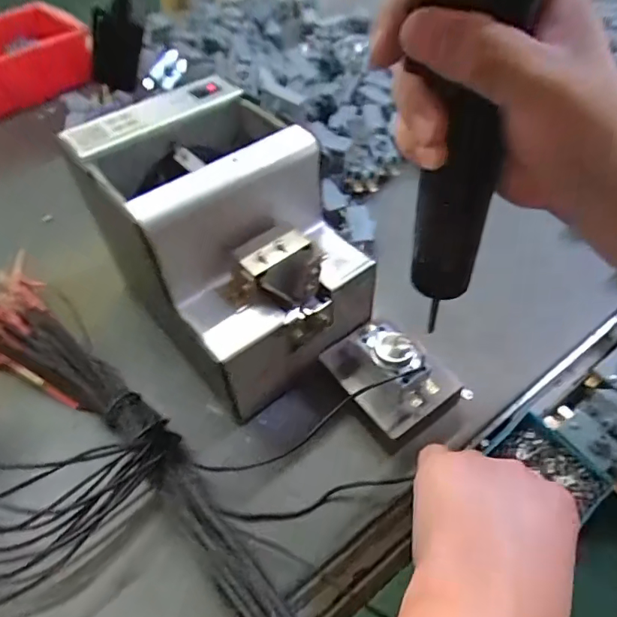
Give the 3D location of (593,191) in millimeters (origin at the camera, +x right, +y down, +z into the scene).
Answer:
(118, -49, 203)

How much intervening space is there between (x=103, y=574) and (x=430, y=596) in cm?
19.6

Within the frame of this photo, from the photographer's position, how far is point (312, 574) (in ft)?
0.958

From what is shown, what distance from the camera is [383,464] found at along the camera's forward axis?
0.321 m

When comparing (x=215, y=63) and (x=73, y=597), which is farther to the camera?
(x=215, y=63)

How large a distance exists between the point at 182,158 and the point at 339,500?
0.243 m

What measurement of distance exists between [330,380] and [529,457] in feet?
0.483

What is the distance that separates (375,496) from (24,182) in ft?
1.674

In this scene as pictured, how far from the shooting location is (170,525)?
291 millimetres

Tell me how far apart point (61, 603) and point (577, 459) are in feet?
1.091

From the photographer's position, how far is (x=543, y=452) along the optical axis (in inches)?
13.20

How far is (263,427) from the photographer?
33.9cm

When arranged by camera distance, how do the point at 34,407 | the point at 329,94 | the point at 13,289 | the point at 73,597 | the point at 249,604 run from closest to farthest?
the point at 249,604
the point at 73,597
the point at 34,407
the point at 13,289
the point at 329,94

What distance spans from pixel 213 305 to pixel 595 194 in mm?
212

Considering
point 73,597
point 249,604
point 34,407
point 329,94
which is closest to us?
point 249,604

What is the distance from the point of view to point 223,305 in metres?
0.307

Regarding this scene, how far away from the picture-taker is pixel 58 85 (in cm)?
58.3

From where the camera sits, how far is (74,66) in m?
0.560

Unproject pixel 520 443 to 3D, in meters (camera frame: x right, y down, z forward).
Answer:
(0.148, 0.095, 0.340)

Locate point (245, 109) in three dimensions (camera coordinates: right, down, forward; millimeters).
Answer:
(-45, -139, 342)

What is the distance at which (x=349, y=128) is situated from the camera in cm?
48.2
